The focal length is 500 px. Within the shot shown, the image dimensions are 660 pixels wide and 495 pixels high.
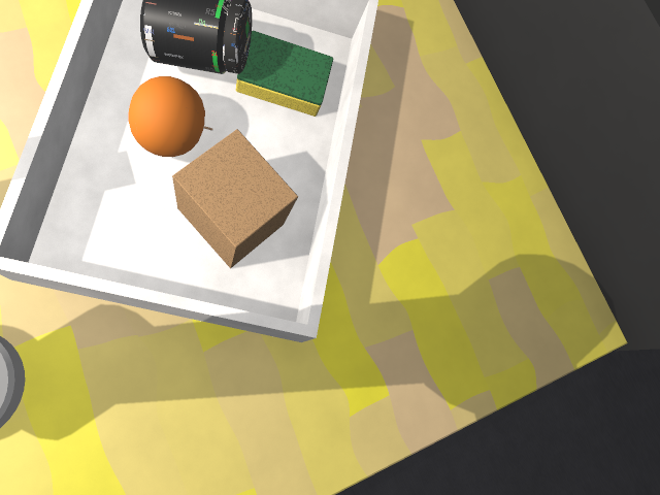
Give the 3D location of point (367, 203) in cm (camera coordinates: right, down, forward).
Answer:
(4.4, -5.2, 59.1)

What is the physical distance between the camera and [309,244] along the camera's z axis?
558 mm

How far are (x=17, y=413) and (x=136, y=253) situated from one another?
0.185 meters

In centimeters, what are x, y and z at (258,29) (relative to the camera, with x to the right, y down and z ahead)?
(-8.9, -27.0, 60.9)

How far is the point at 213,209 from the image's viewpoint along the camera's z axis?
0.443 m

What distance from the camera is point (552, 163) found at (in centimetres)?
64.5

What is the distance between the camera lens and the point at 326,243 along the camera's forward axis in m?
0.487

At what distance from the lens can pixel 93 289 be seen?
42.4 cm

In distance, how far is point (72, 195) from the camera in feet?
1.666

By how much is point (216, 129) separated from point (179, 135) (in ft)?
0.275

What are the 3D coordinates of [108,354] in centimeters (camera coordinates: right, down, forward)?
(-22.1, 10.6, 48.3)

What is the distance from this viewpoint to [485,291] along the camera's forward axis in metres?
0.601

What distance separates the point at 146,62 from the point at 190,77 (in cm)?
5.2

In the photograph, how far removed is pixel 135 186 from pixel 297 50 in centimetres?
24.4

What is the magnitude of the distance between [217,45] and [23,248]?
0.274 meters

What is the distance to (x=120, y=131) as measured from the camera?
53.6 centimetres

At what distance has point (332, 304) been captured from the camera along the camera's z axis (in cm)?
55.1

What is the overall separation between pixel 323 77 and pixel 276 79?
55 millimetres
